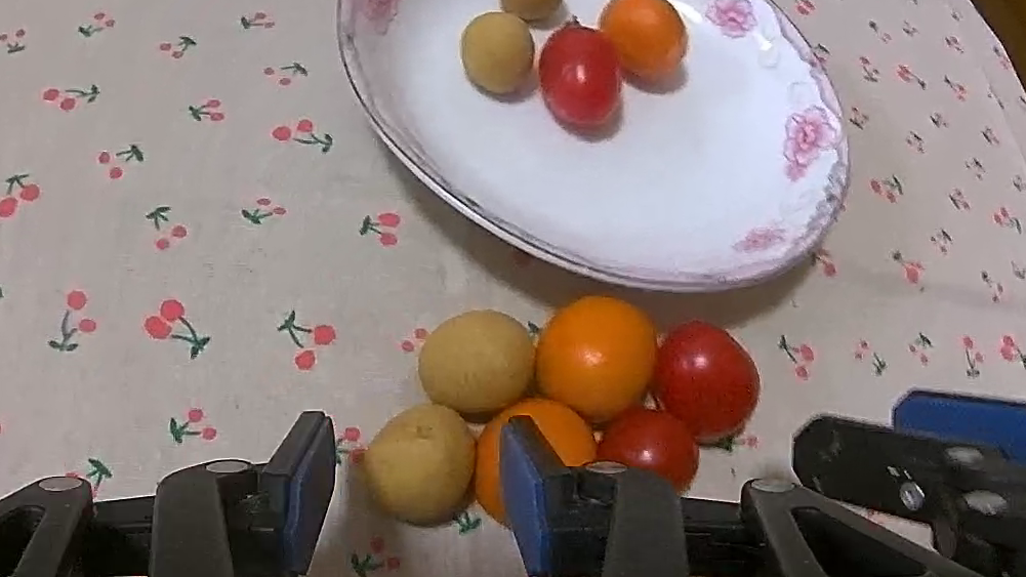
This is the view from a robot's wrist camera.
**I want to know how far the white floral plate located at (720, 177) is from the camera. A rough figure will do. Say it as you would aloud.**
twenty-seven centimetres

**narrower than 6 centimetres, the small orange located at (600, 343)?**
yep

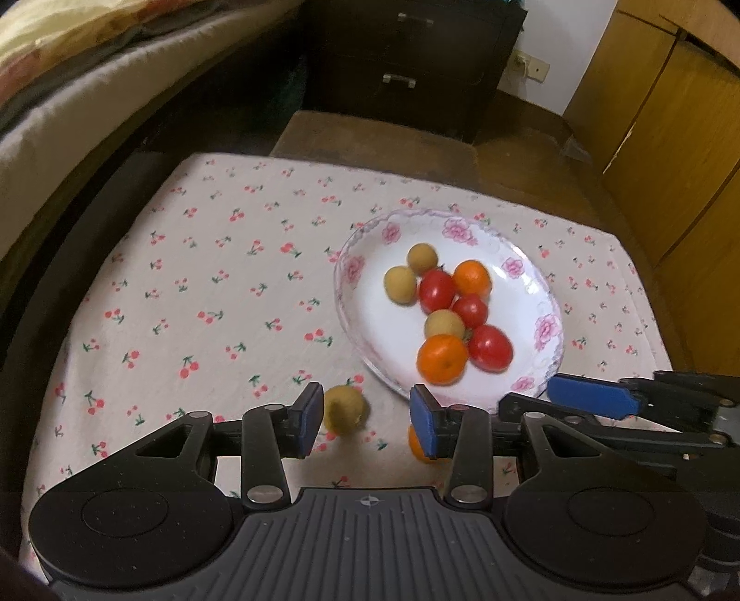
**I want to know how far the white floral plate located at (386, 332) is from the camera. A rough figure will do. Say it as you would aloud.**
twenty-five centimetres

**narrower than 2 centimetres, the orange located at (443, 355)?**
nope

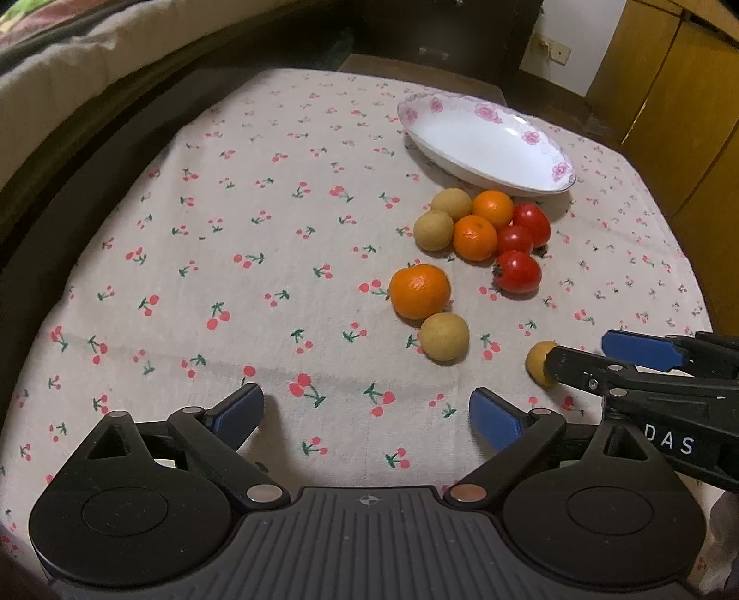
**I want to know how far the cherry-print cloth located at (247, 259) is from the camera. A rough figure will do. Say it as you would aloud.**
twenty-one centimetres

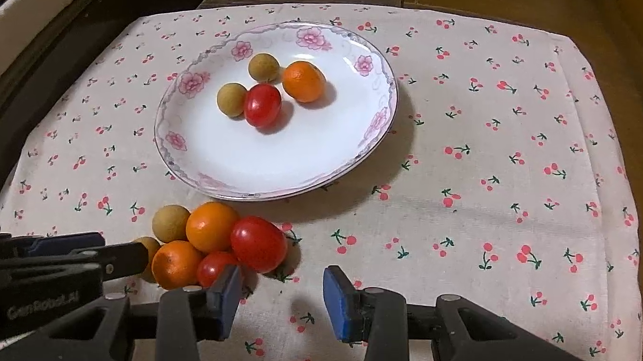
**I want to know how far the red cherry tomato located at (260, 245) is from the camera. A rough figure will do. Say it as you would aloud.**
twenty-one centimetres

